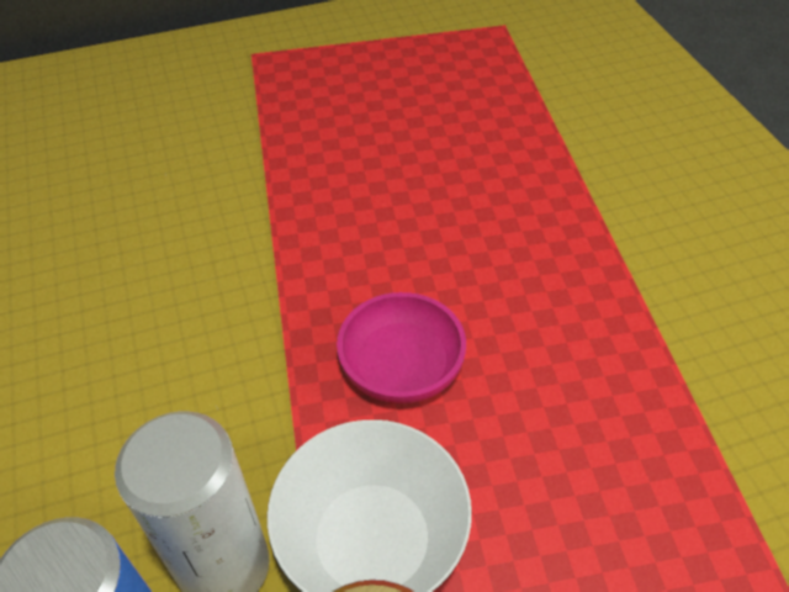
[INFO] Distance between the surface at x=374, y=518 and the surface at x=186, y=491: 0.155 m
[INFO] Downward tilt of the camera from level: 50°
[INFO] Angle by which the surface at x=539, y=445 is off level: 0°
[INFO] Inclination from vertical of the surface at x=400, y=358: 90°
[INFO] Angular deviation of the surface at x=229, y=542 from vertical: 0°
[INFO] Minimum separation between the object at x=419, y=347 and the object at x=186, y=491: 0.107 m
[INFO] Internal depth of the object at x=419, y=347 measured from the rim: 0.019 m
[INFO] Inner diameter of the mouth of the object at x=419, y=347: 0.080 m
